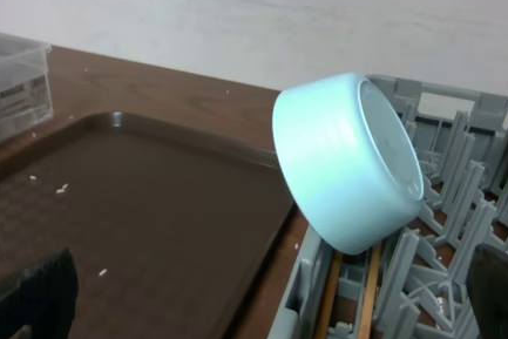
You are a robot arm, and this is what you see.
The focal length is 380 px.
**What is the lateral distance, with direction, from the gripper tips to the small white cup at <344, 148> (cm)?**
3.6 right

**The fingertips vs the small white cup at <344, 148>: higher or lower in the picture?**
lower

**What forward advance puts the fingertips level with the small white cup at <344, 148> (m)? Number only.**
0.110

